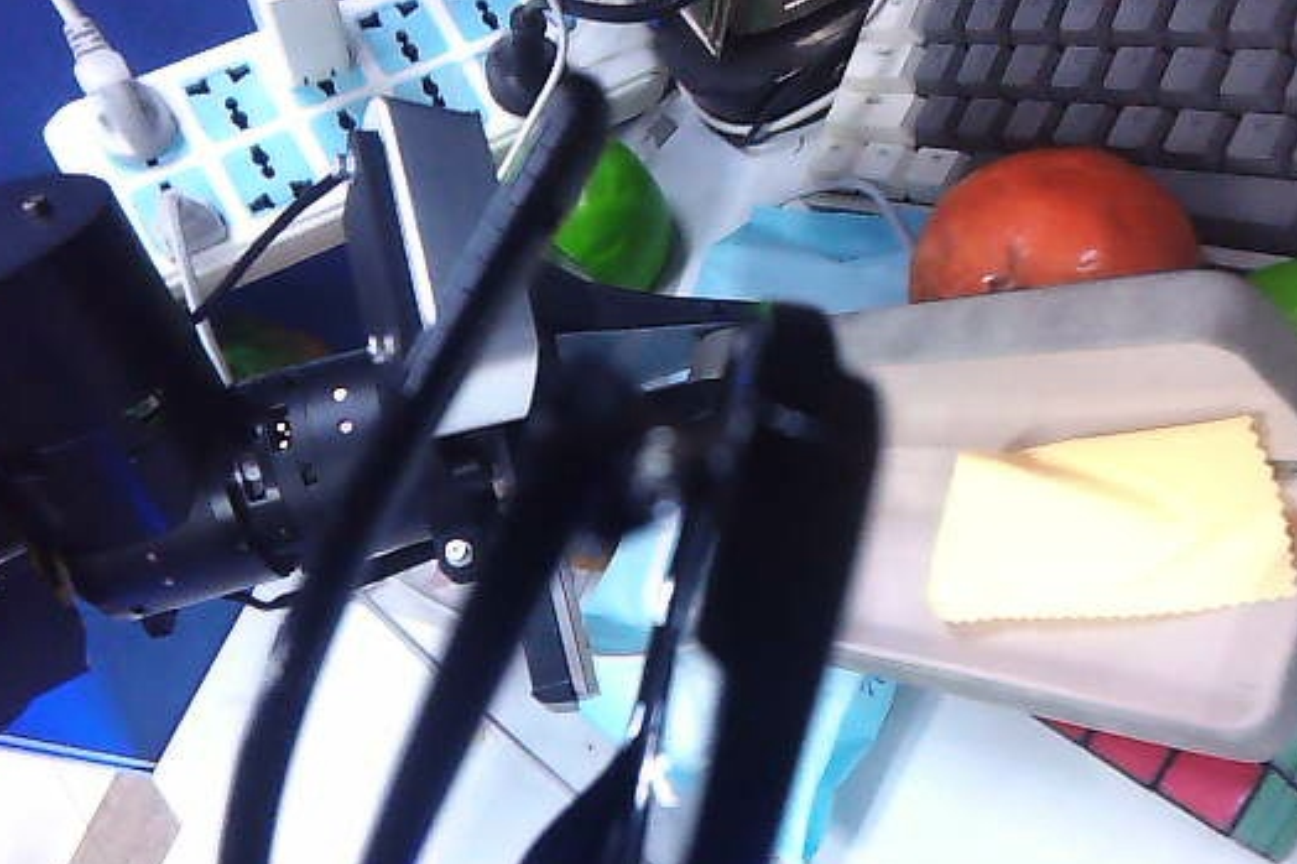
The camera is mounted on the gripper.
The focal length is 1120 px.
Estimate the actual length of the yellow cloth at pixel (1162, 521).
81 millimetres
